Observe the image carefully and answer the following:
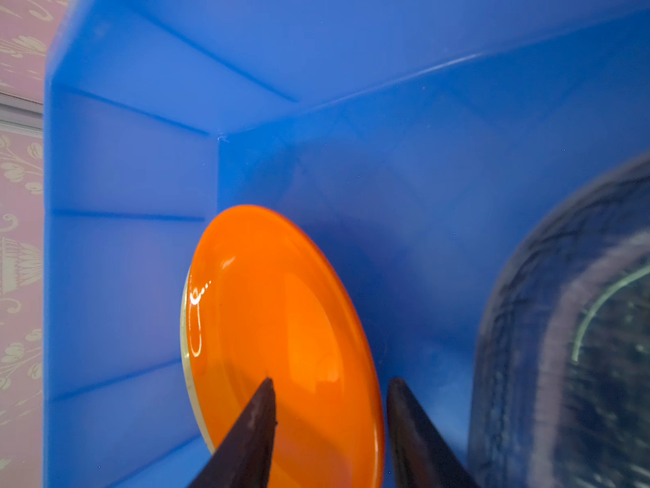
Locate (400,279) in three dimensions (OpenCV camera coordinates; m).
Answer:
(0.033, 0.014, 0.118)

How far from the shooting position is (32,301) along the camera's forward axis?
435 mm

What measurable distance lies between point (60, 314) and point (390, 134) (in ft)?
0.628

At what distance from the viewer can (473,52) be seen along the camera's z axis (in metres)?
0.096

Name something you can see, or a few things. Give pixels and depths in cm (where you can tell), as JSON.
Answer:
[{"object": "clear plate", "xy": [612, 317]}, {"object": "orange plate", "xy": [267, 303], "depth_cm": 15.5}]

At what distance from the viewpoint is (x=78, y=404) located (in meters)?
0.157

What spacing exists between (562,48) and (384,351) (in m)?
0.119

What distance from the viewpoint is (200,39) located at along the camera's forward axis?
101 mm

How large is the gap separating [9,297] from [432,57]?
24.38 inches

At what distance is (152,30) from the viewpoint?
0.320 feet

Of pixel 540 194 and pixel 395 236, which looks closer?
pixel 540 194

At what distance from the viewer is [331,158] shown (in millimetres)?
141

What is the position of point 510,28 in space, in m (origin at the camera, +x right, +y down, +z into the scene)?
(0.058, -0.063, 0.084)

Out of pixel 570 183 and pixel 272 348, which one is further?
pixel 272 348

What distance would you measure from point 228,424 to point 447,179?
0.179 meters

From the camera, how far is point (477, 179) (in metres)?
0.099

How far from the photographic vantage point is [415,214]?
11.4cm

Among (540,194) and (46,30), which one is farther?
(46,30)
